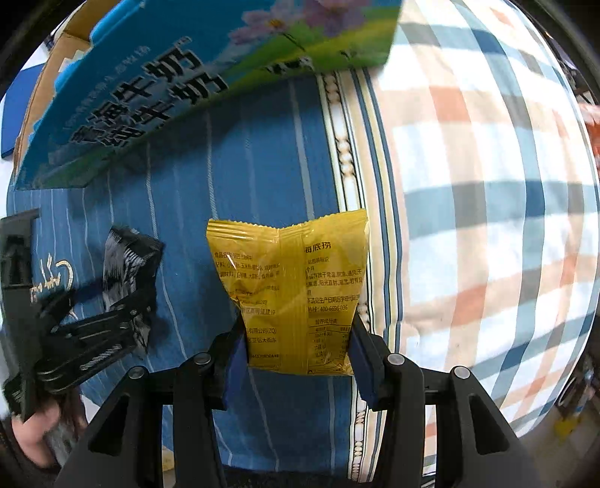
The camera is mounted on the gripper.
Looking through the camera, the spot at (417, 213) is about 0.113 m away.
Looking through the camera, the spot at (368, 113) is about 0.109 m away.
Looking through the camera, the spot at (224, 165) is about 0.129 m away.
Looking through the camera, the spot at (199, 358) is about 0.075 m away.
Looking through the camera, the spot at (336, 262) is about 0.083 m away.
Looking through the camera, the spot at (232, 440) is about 0.169 m away.
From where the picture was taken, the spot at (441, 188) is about 0.108 m away.
